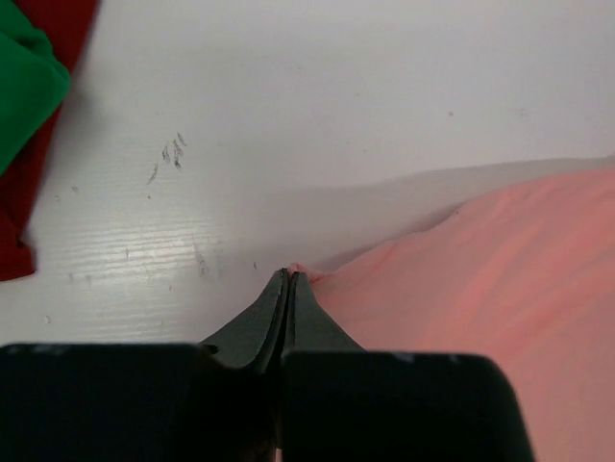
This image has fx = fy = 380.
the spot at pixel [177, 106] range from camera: 281 mm
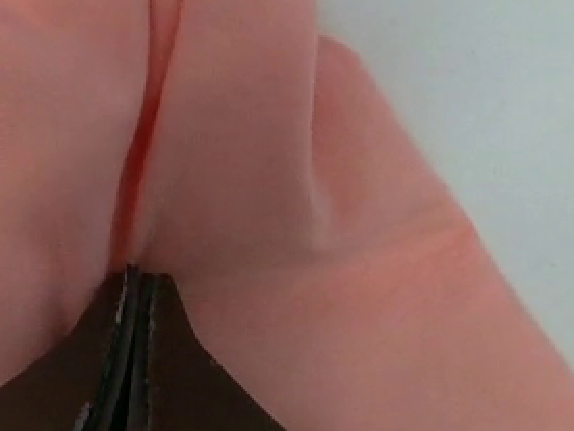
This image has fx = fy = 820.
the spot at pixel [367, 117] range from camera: 157 mm
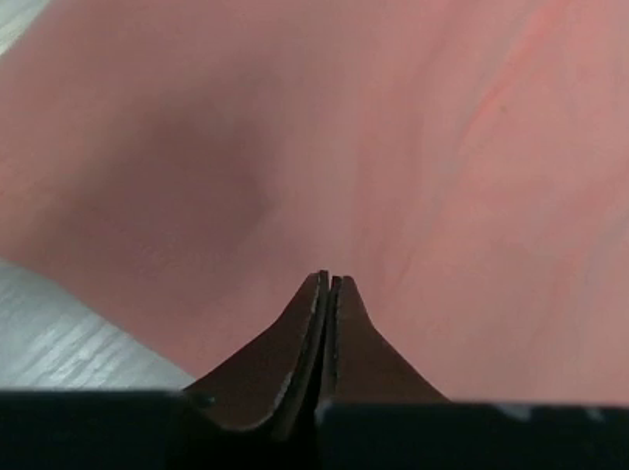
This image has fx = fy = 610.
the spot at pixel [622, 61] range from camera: 245 mm
